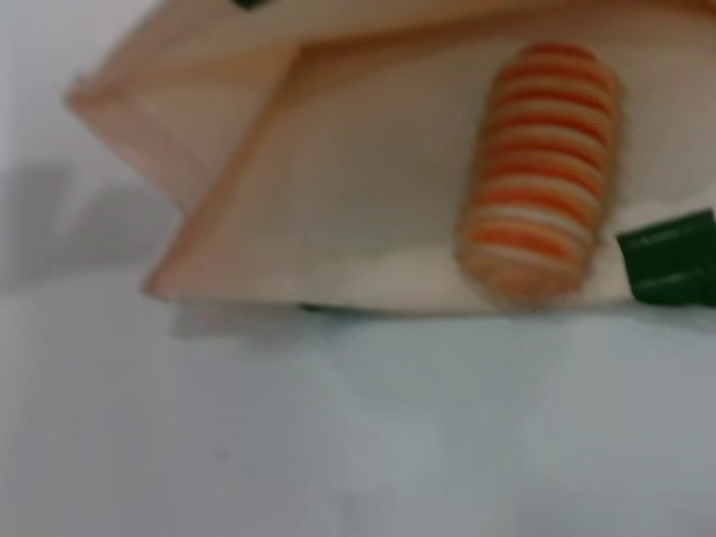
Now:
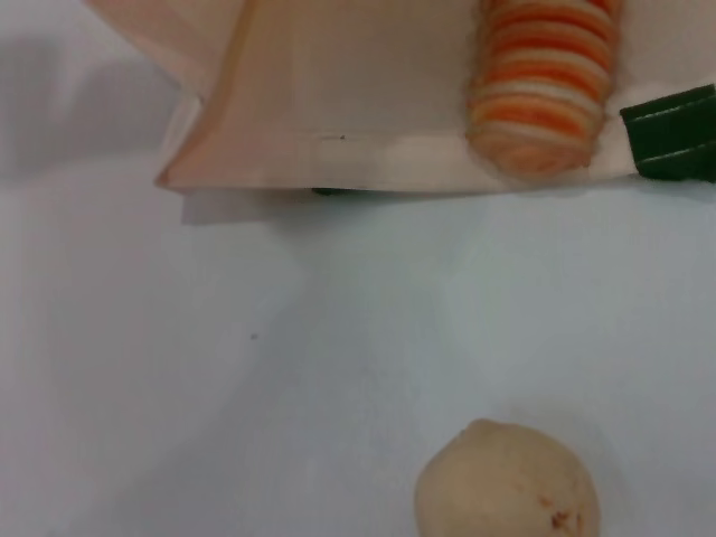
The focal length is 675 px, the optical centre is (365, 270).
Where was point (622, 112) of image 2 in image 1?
[618, 237]
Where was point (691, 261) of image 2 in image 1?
[695, 395]
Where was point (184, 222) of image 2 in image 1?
[172, 336]
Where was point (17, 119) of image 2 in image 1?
[31, 233]
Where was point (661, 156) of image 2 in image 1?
[657, 282]
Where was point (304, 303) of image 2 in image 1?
[282, 425]
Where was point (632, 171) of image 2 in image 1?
[628, 296]
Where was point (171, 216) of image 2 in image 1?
[161, 330]
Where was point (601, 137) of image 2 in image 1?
[595, 261]
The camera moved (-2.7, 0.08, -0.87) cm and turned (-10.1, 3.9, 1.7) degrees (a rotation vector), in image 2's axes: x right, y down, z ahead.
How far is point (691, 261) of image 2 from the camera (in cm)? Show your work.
Same point in image 1: (695, 395)
Lens distortion: small
Without the rotation = (695, 395) rotated by (10.1, -3.9, -1.7) degrees = (637, 264)
Parallax in x = 637 - 691 = -54 px
Pixels from centre = 637 - 365 = 272 px
Depth = (focal length · move right - pixels from centre · move ahead) / parallax = (675 · (-2.7) - 272 · (-0.87)) / (-54) = (-1822.5 - (-236.64)) / (-54) = -1585.86 / (-54) = 29.4 cm
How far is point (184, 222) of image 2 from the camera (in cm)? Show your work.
Same point in image 1: (172, 336)
Lens distortion: small
Without the rotation = (172, 336) rotated by (10.1, -3.9, -1.7) degrees = (122, 223)
Parallax in x = 122 - 184 = -62 px
Pixels from centre = 122 - 365 = -243 px
Depth = (focal length · move right - pixels from centre · move ahead) / parallax = (675 · (-2.7) - (-243) · (-0.87)) / (-62) = (-1822.5 - 211.41) / (-62) = -2033.91 / (-62) = 32.8 cm
